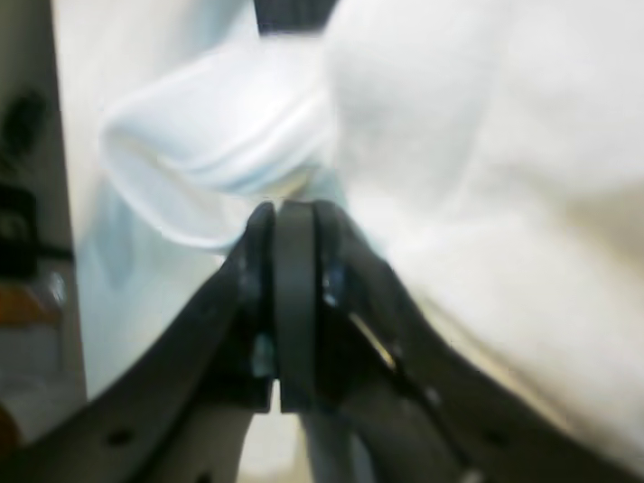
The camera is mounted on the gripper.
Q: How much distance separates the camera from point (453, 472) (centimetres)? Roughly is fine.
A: 6 cm
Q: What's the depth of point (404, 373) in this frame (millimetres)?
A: 68 mm
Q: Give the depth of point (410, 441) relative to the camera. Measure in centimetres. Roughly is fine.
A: 7 cm
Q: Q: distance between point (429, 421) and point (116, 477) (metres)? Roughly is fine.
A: 0.04 m
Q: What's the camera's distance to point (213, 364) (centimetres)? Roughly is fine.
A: 7 cm
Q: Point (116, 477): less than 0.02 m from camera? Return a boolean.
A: False
